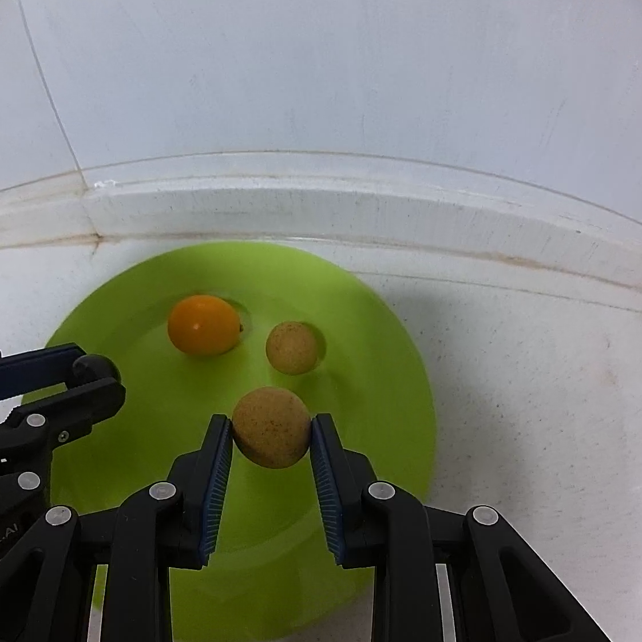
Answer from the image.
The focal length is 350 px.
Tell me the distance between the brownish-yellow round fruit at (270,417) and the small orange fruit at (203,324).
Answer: 78 mm
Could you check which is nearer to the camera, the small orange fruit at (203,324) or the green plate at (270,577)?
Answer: the green plate
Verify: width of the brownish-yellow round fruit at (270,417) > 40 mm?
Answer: nope
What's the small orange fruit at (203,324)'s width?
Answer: 38 mm
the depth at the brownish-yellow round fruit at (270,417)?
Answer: 112 mm
